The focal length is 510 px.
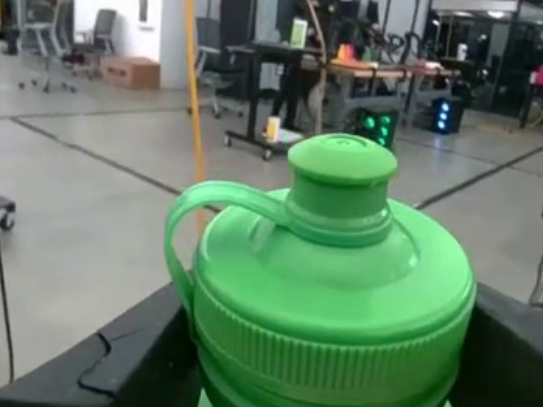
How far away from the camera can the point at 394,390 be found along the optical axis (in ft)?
0.233

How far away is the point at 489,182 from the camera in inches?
172.40

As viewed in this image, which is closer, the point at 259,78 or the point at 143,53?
the point at 259,78

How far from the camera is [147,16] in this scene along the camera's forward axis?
5809 mm

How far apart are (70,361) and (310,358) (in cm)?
3.2

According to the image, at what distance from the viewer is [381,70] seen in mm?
4510

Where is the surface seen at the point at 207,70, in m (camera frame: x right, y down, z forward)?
(-0.699, -1.459, 5.501)

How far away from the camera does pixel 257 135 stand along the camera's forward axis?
14.665ft

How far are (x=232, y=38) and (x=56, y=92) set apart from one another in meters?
2.055

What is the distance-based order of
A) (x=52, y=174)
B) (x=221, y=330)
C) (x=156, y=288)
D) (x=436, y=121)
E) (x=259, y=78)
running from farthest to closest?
(x=436, y=121)
(x=259, y=78)
(x=52, y=174)
(x=156, y=288)
(x=221, y=330)

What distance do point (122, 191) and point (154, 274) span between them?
103.7 centimetres

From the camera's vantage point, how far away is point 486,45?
5719 mm

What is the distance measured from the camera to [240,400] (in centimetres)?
7.8

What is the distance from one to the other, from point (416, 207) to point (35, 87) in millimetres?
4337

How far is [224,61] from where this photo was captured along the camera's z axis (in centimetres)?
530.7

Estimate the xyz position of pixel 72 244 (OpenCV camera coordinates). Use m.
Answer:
(-0.962, 0.198, 2.424)

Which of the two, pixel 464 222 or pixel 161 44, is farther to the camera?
pixel 161 44

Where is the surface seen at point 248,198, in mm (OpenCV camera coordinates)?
(-4, -1, 82)

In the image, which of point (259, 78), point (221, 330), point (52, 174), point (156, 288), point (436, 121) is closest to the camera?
point (221, 330)

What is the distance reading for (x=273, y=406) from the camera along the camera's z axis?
75 mm

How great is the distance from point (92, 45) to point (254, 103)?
107.49 inches

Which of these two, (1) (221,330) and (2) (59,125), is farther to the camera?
(2) (59,125)
